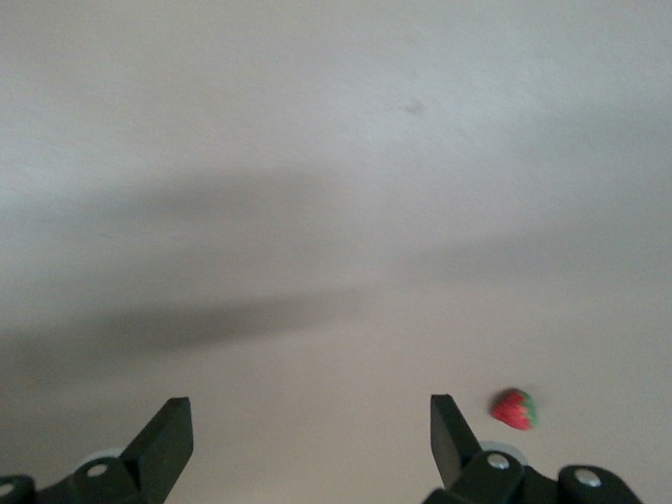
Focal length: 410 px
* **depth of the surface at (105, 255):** 0.312 m
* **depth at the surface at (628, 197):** 0.335 m
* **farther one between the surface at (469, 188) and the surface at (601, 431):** the surface at (601, 431)
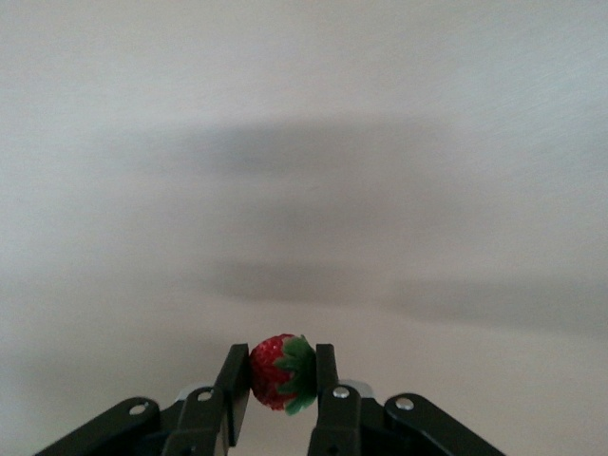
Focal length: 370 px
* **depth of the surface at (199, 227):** 0.271 m
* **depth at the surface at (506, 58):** 0.191 m
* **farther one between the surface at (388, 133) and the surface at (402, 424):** the surface at (388, 133)
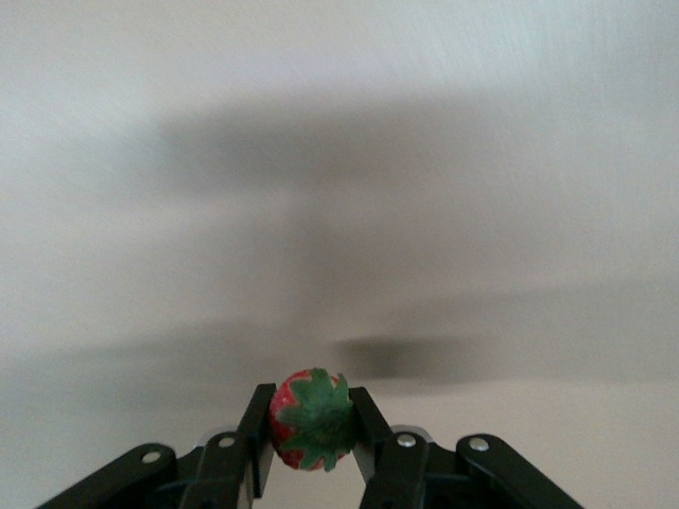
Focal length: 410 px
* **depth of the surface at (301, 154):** 0.152 m
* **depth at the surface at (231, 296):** 0.182 m
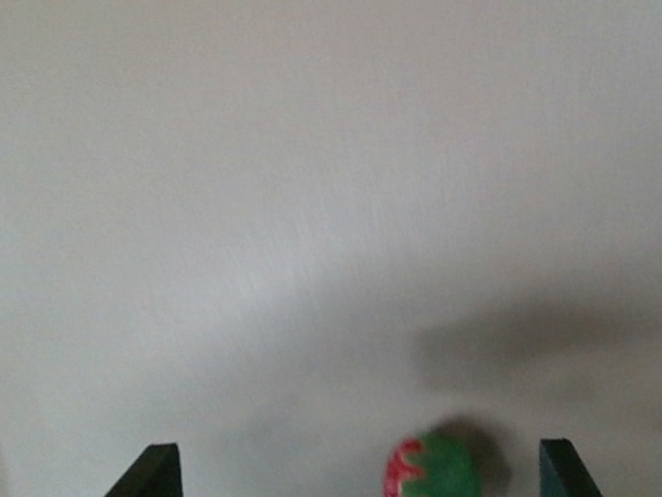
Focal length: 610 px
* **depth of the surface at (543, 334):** 0.186 m
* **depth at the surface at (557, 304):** 0.183 m
